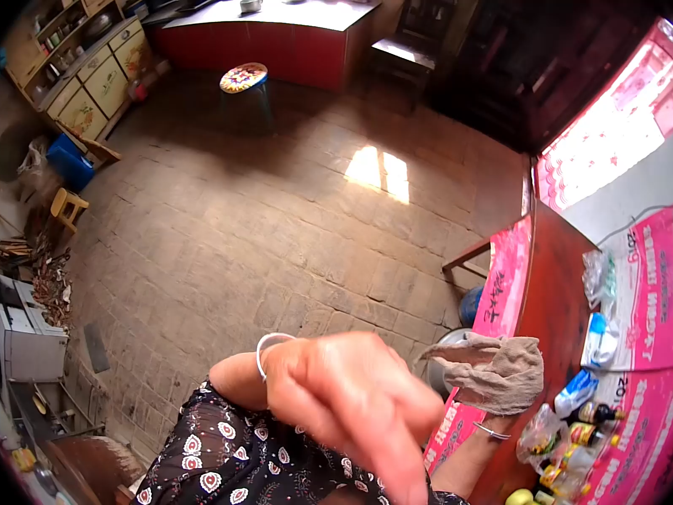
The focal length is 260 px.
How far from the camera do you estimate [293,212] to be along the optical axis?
144.2 centimetres

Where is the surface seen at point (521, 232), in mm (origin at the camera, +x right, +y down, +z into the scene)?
(615, -67, 705)

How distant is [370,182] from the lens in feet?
4.967

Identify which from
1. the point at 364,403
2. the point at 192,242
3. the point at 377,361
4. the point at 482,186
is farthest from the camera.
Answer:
the point at 482,186

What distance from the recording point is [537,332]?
1.722 ft

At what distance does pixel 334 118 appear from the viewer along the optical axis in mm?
1660

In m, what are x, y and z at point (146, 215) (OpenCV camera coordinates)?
(-1.324, -0.252, 1.439)

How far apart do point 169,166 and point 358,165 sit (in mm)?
1321

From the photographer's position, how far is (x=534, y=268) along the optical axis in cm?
58.4

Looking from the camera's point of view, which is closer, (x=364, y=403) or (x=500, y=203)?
(x=364, y=403)

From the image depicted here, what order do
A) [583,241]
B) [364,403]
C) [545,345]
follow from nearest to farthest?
[364,403], [545,345], [583,241]

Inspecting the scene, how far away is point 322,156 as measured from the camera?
157.0 centimetres

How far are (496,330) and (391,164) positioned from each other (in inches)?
48.20

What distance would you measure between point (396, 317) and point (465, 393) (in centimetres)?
94.9

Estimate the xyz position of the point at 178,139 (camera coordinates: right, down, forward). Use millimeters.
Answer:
(-1149, -815, 1504)

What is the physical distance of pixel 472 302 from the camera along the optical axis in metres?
1.184

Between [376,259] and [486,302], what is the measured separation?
72.1 cm

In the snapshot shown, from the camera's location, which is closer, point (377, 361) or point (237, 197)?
point (377, 361)

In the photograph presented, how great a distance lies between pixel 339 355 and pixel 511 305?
745 millimetres

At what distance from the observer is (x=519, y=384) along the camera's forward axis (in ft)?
0.843

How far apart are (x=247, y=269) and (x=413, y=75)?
169.6 centimetres

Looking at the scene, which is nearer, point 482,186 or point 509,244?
point 509,244

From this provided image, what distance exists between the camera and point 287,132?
1.580m
